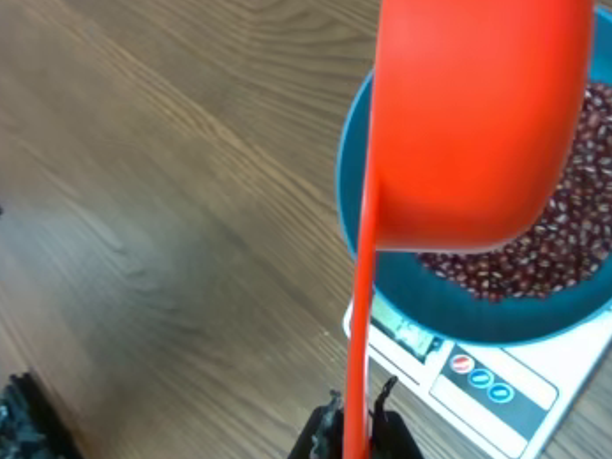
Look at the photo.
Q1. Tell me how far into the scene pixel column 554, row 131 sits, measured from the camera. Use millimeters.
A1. 86

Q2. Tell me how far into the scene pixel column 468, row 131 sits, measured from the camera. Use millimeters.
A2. 85

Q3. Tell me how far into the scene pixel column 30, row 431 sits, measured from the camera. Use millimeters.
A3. 609

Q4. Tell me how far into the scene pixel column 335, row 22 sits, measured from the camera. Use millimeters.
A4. 449

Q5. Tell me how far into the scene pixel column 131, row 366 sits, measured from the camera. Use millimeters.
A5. 564

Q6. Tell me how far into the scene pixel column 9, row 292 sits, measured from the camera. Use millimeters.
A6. 709

